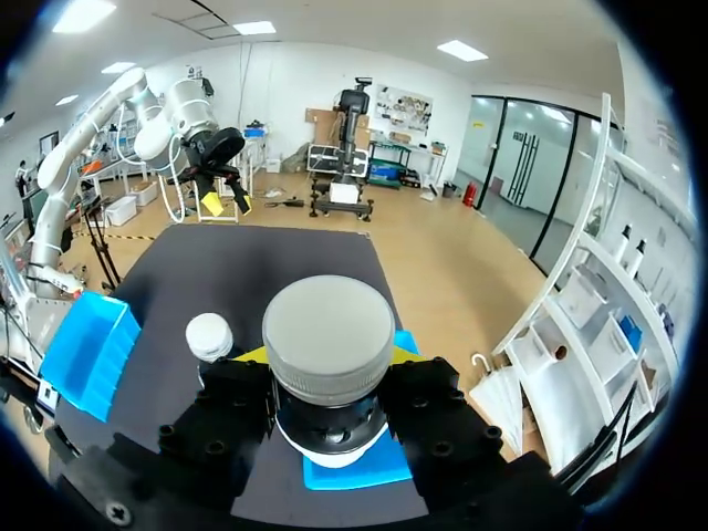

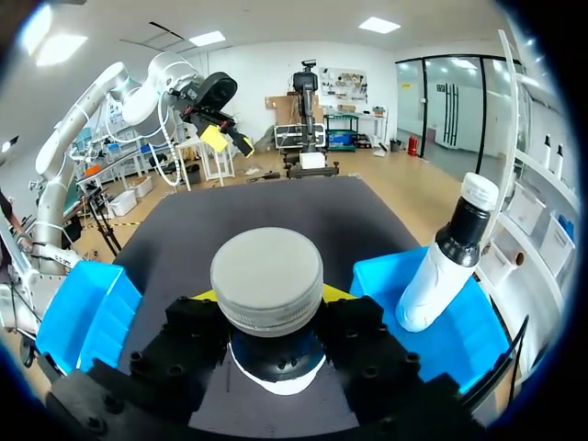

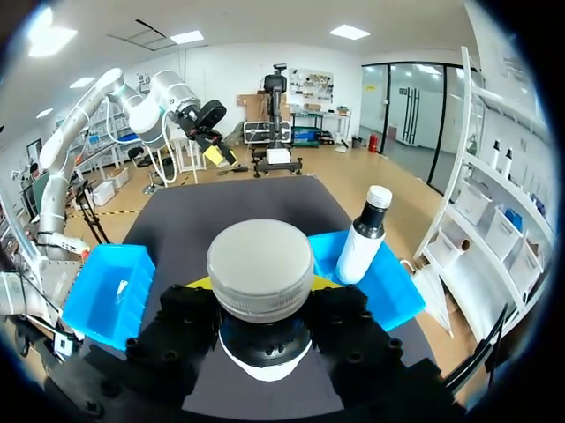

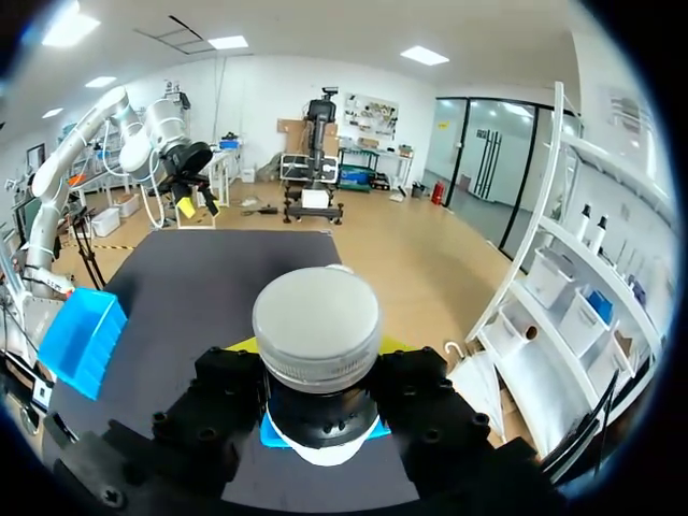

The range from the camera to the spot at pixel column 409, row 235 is 2.64 metres.
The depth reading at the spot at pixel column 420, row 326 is 1.48 metres.
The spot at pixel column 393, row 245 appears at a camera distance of 2.40 metres.
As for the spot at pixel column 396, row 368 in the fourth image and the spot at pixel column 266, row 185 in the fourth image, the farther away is the spot at pixel column 266, row 185 in the fourth image.
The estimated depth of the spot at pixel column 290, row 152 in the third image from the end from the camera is 3.23 metres.
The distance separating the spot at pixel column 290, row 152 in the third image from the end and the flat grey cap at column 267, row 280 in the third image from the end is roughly 3.36 metres.
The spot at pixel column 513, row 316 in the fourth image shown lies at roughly 1.01 metres from the camera.
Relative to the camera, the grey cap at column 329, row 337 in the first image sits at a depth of 0.06 metres.
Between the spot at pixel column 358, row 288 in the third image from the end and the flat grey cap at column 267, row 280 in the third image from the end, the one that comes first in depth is the flat grey cap at column 267, row 280 in the third image from the end.
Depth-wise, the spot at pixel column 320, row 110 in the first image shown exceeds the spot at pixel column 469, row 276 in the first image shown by 1.21 metres.
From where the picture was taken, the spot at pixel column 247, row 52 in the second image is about 2.80 metres away.
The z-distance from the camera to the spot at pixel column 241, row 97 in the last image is 3.06 metres.
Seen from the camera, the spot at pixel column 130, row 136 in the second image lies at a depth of 3.03 metres.
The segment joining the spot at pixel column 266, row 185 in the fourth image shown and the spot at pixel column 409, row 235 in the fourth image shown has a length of 2.36 metres.
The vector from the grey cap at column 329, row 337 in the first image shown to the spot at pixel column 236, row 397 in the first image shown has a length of 0.04 metres.
